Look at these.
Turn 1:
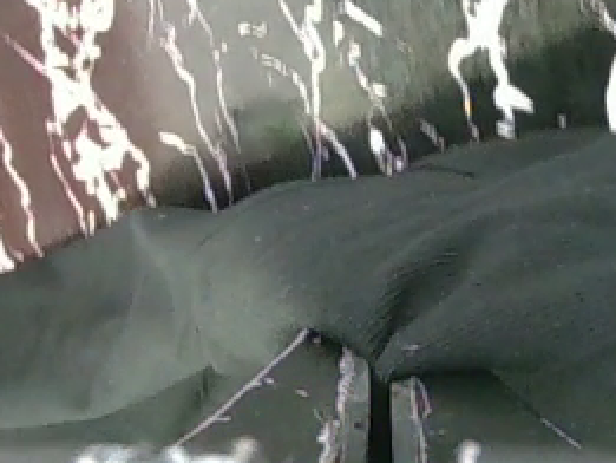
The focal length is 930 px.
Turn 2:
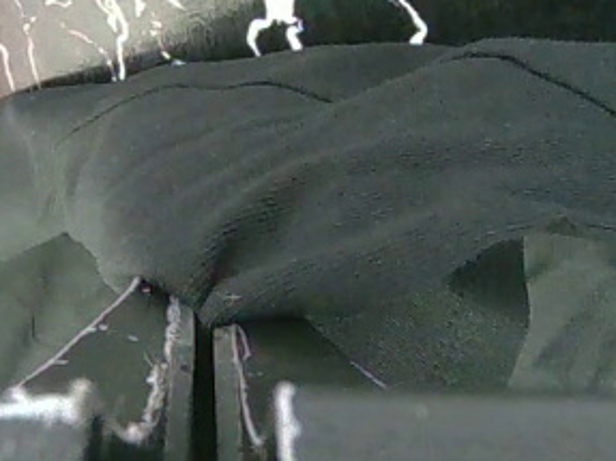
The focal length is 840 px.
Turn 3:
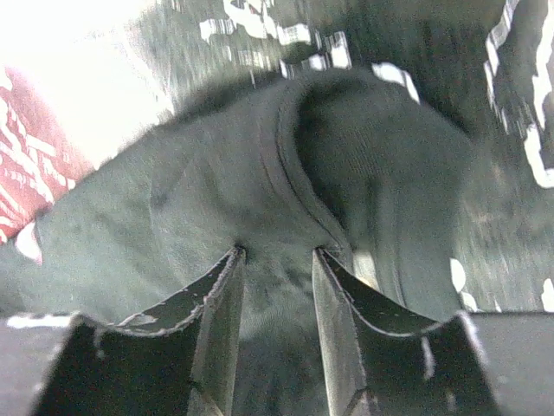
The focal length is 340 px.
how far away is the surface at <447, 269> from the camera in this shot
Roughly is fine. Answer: 6 inches.
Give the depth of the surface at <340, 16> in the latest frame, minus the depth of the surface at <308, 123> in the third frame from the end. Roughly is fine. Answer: -10 inches.
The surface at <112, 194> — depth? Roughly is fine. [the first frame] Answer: 17 inches.
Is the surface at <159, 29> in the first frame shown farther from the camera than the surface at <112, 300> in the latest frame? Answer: Yes.
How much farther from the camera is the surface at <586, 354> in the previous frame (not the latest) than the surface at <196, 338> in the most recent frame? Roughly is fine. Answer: 7 inches.
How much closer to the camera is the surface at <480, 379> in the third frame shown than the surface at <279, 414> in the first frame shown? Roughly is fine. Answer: 2 inches.
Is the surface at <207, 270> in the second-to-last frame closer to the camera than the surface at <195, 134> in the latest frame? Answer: Yes.
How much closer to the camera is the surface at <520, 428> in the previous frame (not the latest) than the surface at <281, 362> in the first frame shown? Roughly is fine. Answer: 3 inches.
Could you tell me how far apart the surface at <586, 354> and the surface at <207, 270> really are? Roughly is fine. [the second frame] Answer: 7 inches.
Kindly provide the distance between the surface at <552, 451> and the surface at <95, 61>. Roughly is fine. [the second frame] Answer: 12 inches.
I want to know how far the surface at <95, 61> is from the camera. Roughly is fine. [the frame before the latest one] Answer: 12 inches.
